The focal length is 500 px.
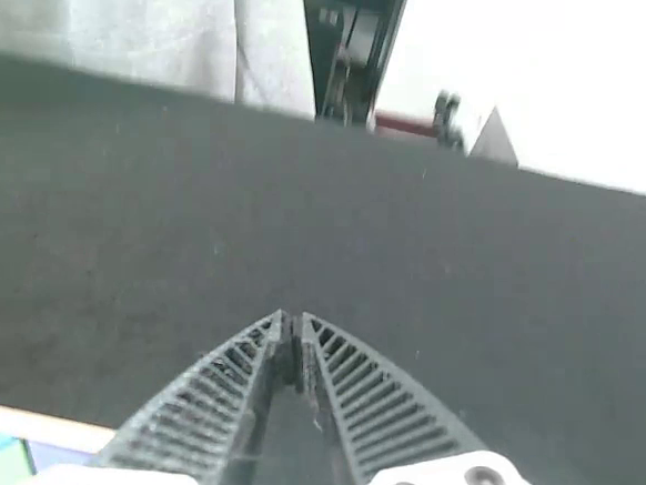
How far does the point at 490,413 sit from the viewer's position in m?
0.270

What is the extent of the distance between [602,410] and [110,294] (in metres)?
0.281

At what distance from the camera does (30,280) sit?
0.283m

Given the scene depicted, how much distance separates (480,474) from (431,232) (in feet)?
0.944

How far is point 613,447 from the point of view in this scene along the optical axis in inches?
10.49

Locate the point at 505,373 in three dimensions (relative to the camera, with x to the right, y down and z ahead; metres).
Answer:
(0.104, 0.074, 0.288)

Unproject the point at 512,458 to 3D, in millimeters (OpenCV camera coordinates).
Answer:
(95, 108, 254)

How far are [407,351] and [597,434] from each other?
0.354 ft

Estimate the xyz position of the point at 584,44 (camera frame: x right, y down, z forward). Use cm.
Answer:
(51.5, -38.9, 98.8)

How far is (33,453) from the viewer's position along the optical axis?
0.730ft

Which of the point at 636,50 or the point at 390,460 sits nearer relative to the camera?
the point at 390,460

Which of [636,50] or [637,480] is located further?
[636,50]

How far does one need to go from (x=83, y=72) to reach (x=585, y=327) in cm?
43.0

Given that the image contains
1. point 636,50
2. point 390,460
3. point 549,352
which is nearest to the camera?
point 390,460

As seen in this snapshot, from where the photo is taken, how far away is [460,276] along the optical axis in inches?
13.06

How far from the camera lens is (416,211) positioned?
368mm

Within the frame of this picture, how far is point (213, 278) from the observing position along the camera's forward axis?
11.84 inches

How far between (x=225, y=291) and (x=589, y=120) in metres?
1.007

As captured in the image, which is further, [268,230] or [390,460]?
[268,230]

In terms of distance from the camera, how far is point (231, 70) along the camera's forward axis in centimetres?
56.2

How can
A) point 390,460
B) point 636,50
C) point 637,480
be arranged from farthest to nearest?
point 636,50, point 637,480, point 390,460

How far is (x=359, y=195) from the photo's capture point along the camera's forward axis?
370 mm

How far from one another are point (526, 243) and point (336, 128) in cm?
17.7
